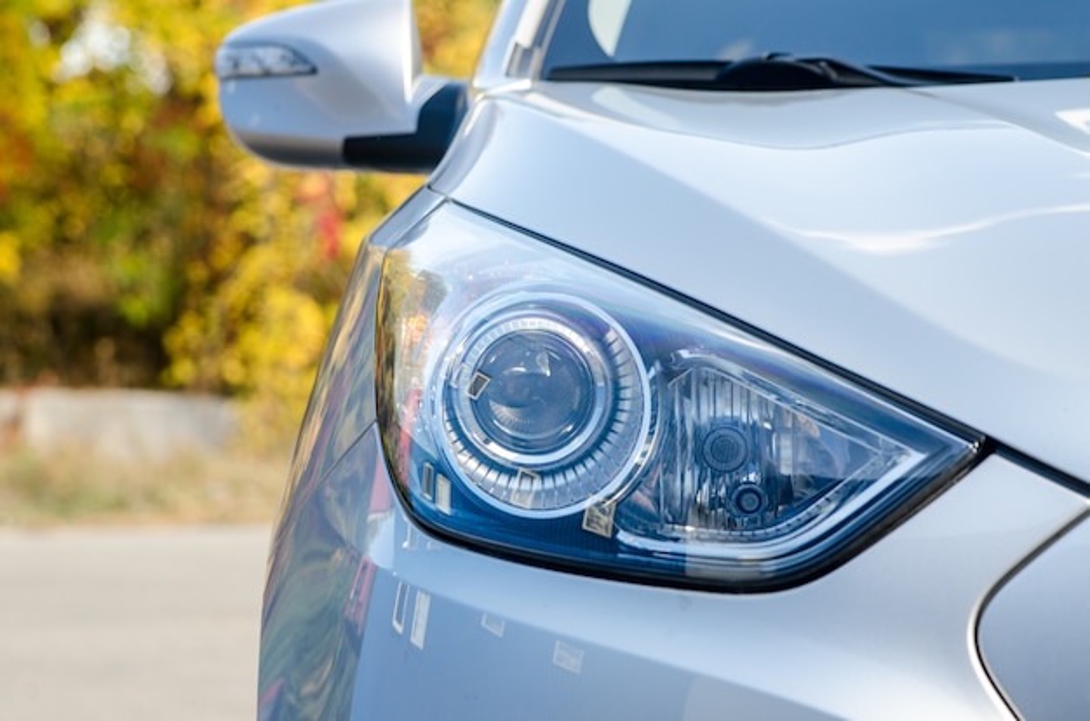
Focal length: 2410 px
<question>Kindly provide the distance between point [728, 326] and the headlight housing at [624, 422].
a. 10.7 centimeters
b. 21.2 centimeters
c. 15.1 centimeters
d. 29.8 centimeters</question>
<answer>a</answer>
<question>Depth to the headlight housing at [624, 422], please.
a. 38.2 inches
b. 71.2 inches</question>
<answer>b</answer>
